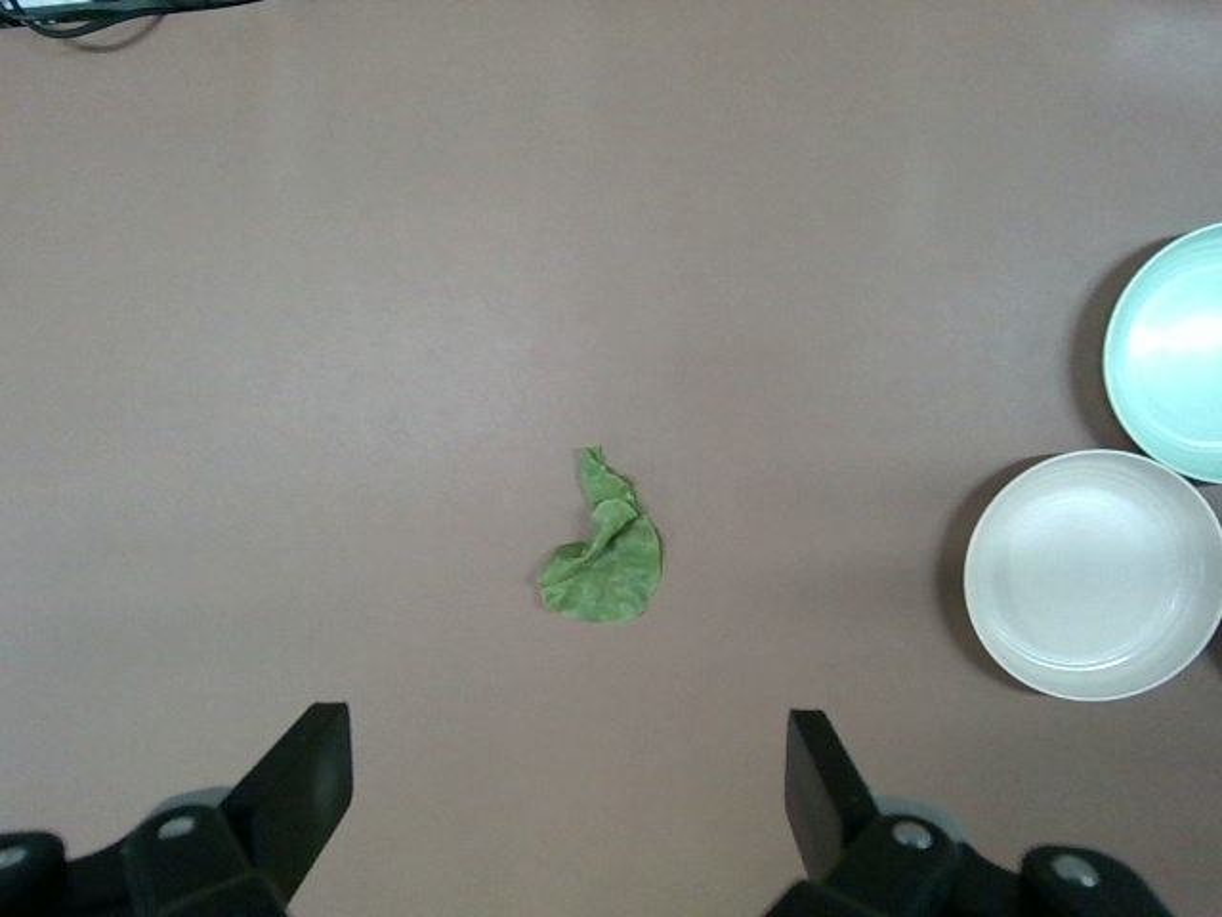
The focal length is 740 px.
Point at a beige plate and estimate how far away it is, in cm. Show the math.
Position in the image: (1089, 574)
Endpoints: (1092, 449), (1092, 700)
Apparent size = 700 - 449 = 251 px
Real size ≈ 20.0 cm
Distance from the camera = focal length × real size / apparent size = 740 × 20.0 / 251 = 59.0 cm
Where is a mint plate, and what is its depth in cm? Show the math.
Position in the image: (1173, 354)
Endpoints: (1161, 251), (1161, 461)
Apparent size = 461 - 251 = 210 px
Real size ≈ 15.9 cm
Distance from the camera = focal length × real size / apparent size = 740 × 15.9 / 210 = 56.0 cm
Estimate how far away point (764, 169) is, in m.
0.592
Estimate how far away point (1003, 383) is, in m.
0.590
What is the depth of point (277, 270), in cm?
62.7
